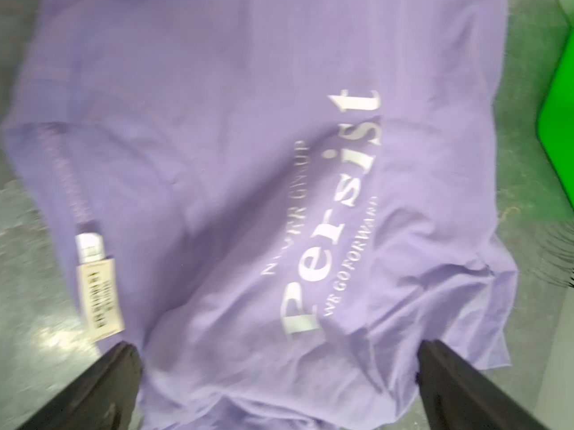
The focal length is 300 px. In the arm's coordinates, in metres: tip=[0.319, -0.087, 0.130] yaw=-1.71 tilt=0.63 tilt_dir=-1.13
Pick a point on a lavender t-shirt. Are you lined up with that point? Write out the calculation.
Lavender t-shirt: at (248, 121)
Where the gripper would land if lowered vertically: (182, 244)
Gap right in the image ≈ 0.050 m
Gap up in the image ≈ 0.077 m
Image right, in the arm's axes = (cos(yaw), sin(yaw)) = (cos(-1.71), sin(-1.71)) = (-0.139, -0.990)
Image up, in the arm's axes = (-sin(yaw), cos(yaw)) = (0.990, -0.139)
Move = gap right * image right + gap up * image up = 0.050 * (-0.139, -0.990) + 0.077 * (0.990, -0.139) = (0.069, -0.060) m
New position = tip + move = (0.319, -0.087) + (0.069, -0.060) = (0.388, -0.147) m
Length of the move = sqrt(0.069^2 + (-0.060)^2) = 0.091 m
Lined up (within 0.02 m)? 0.091 >= 0.02, so no
